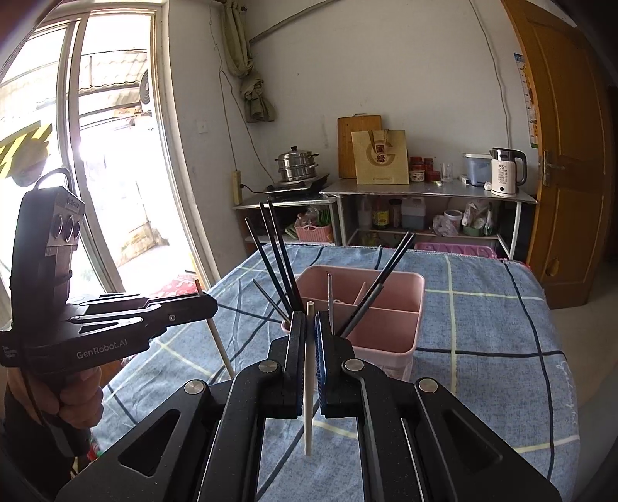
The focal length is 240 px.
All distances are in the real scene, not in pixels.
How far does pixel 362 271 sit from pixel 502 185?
3.529 feet

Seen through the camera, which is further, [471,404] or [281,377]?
[471,404]

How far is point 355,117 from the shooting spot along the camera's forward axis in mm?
1352

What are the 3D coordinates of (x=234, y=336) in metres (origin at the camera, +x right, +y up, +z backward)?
(-0.132, -0.140, -0.402)

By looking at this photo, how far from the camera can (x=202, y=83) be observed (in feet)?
3.616

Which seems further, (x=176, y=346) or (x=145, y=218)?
(x=145, y=218)

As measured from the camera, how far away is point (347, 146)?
145.2 centimetres

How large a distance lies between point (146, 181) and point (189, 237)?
7.502 feet

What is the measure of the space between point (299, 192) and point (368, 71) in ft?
3.207

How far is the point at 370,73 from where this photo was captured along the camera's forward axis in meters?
1.167

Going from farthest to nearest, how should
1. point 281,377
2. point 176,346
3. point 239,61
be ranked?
point 239,61, point 176,346, point 281,377

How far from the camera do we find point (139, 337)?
100 mm

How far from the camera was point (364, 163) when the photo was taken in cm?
124.9

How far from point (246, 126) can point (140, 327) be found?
176.9cm

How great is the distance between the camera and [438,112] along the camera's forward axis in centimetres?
111.1

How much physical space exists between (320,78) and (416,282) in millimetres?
1681

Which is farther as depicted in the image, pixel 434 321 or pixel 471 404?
pixel 434 321

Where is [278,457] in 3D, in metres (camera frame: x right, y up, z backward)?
(-0.033, -0.226, -0.200)

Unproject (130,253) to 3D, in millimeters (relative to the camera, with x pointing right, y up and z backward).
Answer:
(-2861, 89, -3069)

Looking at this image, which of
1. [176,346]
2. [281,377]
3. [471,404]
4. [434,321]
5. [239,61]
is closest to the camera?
[281,377]

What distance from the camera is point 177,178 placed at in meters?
1.216

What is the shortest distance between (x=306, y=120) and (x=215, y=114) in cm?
65.1

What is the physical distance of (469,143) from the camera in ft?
3.630
